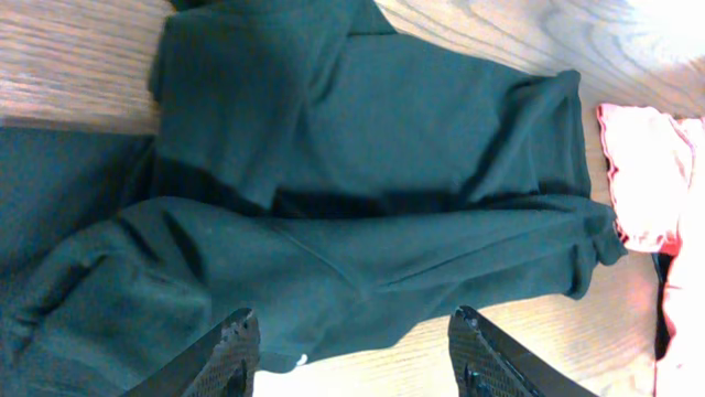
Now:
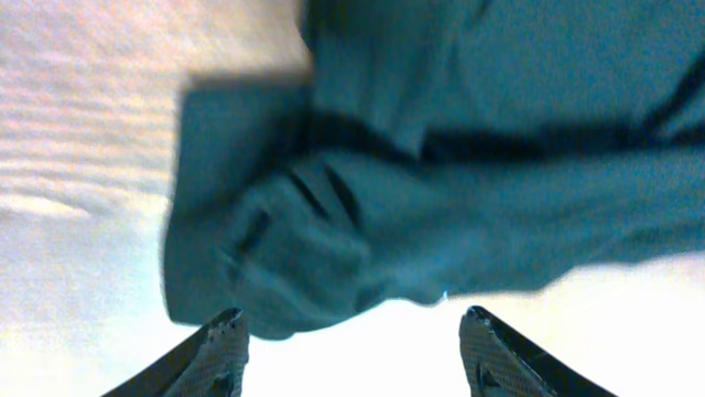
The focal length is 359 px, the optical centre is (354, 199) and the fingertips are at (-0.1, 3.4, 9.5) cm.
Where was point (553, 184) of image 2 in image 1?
[394, 238]
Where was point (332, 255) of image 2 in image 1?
[165, 311]
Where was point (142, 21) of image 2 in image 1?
out of view
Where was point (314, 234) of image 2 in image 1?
[145, 287]
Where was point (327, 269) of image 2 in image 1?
[158, 329]
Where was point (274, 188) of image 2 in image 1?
[100, 235]
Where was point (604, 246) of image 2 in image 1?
[443, 297]
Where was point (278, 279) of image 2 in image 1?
[87, 346]
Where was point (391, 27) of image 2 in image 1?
[244, 91]
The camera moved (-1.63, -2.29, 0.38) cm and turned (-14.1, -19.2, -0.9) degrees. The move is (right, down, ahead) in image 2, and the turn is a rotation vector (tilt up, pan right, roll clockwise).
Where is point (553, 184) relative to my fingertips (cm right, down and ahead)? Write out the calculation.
In image 1: (394, 238)
Lens distortion: small
Corrected for the turn = (394, 238) rotated by (14.1, 19.2, 0.9) degrees = (527, 149)
Parallax in y = 149 - 184 = -35 px
Pixels from centre = 149 - 199 = -50 px
Depth = (focal length * move down - pixels from centre * move ahead) / parallax = (359 * (-2.29) - (-50) * 0.38) / (-35) = (-822.11 - (-19)) / (-35) = -803.11 / (-35) = 22.9 cm
Right of the camera = (x - centre x) * depth / focal length = (553 - 354) * 22.9 / 359 = 12.7 cm
Down from the camera = (y - centre y) * depth / focal length = (184 - 199) * 22.9 / 359 = -1.0 cm
Offset = (right, down, depth) - fingertips = (12.7, -1.0, 22.9) - (-0.1, 3.4, 9.5) = (12.8, -4.4, 13.4) cm
Between the fingers? no
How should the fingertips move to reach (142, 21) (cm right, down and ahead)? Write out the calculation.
In image 1: out of view, so can't triangulate
Depth by eye: about 20.7 cm
Right of the camera: about -12.4 cm
Down from the camera: about -10.4 cm
Offset = (right, down, depth) - fingertips = (-12.4, -10.4, 20.7) - (-0.1, 3.4, 9.5) = (-12.3, -13.8, 11.2) cm
Between the fingers? no
